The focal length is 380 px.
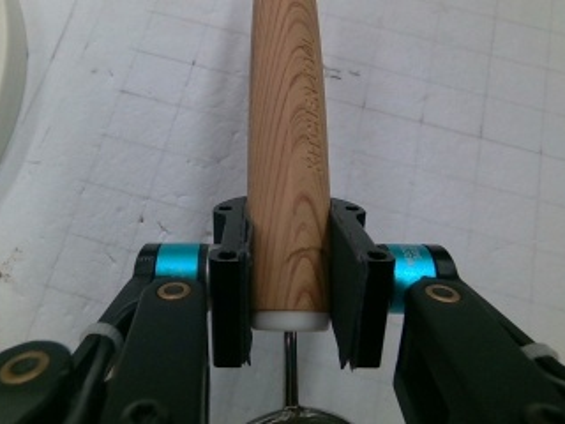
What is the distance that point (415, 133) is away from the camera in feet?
0.512

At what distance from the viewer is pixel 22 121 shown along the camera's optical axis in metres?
0.139

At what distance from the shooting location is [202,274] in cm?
7.7

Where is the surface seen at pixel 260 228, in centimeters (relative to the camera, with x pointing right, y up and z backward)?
(-0.5, -0.4, -8.9)

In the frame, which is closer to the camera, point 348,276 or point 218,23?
point 348,276

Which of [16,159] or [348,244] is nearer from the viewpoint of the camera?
[348,244]

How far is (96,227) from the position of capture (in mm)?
133

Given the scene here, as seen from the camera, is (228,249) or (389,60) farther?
(389,60)

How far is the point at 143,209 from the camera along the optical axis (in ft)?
0.448

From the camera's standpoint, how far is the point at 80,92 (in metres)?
0.144

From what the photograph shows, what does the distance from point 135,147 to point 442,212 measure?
11.9cm

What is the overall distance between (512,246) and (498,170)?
0.030 m

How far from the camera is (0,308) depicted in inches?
4.83

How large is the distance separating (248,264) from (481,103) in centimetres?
13.4

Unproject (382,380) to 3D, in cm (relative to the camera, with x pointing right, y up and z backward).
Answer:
(3.3, -5.7, -13.2)

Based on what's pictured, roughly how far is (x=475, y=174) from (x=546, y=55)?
0.216 ft

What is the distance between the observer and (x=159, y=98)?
5.81 inches
